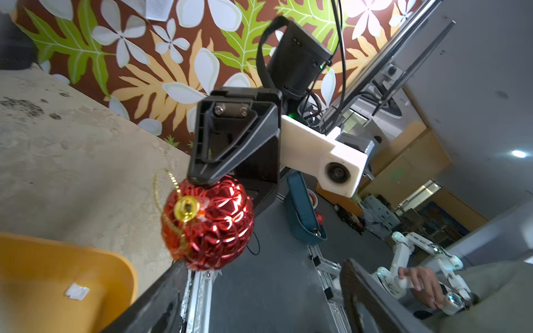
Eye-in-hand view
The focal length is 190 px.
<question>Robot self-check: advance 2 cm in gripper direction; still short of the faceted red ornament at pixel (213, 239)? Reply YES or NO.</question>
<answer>NO.</answer>
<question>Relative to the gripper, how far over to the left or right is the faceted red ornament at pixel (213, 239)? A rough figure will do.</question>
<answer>Left by 3 cm.</answer>
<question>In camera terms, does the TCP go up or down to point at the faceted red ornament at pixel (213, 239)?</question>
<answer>Up.</answer>
